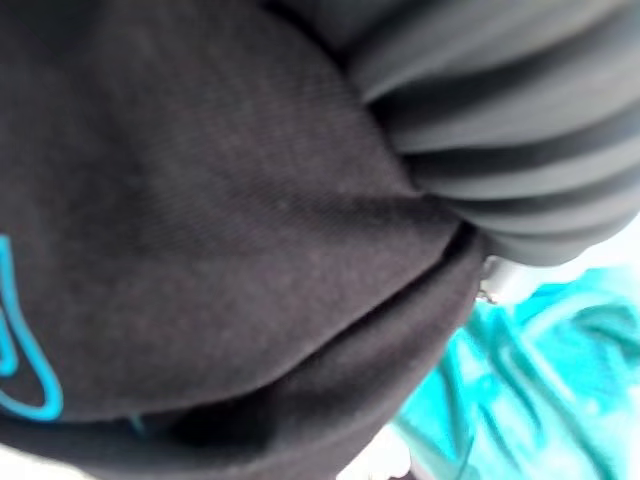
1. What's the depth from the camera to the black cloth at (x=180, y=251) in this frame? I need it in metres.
I'd estimate 0.056 m.
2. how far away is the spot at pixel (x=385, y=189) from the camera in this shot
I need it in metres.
Maybe 0.066 m.
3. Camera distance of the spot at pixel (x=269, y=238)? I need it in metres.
Roughly 0.059 m.
